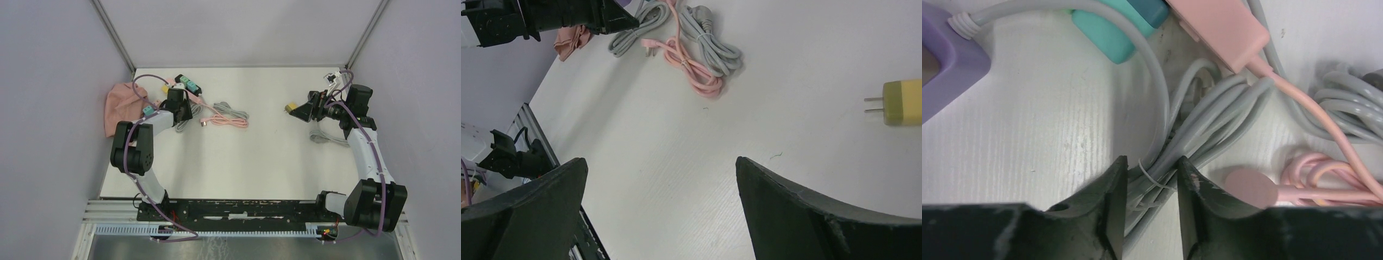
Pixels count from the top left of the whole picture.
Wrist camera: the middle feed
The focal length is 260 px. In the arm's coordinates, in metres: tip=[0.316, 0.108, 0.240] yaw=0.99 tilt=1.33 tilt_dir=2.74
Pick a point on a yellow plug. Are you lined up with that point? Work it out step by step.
Yellow plug: pixel (901, 102)
Going straight down, the gripper lands at: (772, 203)
Gap right in the image ≈ 0.143 m
Gap up in the image ≈ 0.082 m
Image right, in the arm's axes = (cos(yaw), sin(yaw)) = (cos(0.99), sin(0.99)) = (0.549, 0.836)
Image up, in the arm's axes = (-sin(yaw), cos(yaw)) = (-0.836, 0.549)
Move = gap right × image right + gap up × image up = 0.143 × (0.549, 0.836) + 0.082 × (-0.836, 0.549) = (0.010, 0.165) m
Goal = tip + move = (0.316, 0.108) + (0.010, 0.165) = (0.326, 0.273) m
Distance to move = √(0.010² + 0.165²) = 0.165 m
Lined up (within 0.02 m)? 0.165 ≥ 0.02, so no
